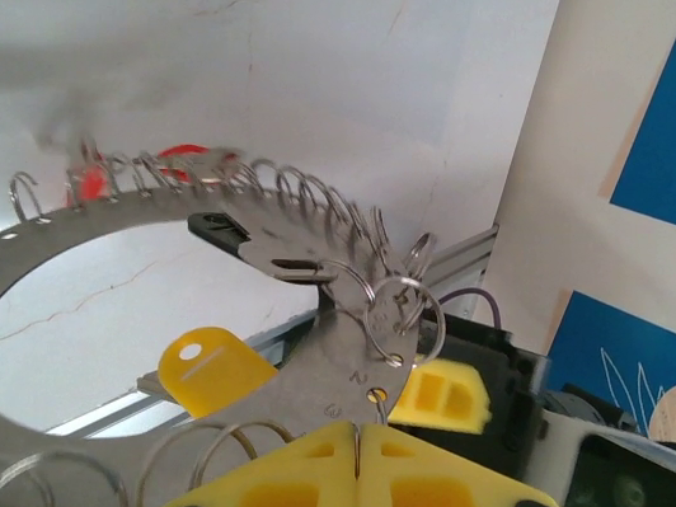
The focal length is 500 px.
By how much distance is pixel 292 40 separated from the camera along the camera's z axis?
30.0cm

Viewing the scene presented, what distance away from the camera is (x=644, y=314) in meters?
0.61

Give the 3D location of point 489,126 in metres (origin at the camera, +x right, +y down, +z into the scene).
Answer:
(0.169, -0.141, 0.554)

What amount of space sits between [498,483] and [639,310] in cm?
65.4

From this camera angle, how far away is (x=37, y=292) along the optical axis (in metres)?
0.24

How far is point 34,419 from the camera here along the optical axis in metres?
0.27

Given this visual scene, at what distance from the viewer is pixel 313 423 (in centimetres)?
11.6

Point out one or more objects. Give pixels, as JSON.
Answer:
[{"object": "black key", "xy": [226, 229]}, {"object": "yellow tag", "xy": [211, 366]}, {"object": "keyring", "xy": [122, 215]}, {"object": "red key", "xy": [181, 156]}]

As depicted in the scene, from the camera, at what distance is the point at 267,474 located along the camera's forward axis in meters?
0.07

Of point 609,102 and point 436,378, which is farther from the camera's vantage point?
point 609,102

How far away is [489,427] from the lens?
0.17 metres

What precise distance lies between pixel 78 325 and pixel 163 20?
16.0cm

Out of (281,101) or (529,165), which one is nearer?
(281,101)

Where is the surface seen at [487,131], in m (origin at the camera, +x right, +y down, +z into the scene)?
(0.166, -0.135, 0.553)

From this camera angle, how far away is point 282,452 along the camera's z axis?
0.256ft

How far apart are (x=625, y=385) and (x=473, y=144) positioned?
39.0 centimetres

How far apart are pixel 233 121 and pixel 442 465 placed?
0.26m

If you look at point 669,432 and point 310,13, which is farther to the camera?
point 669,432
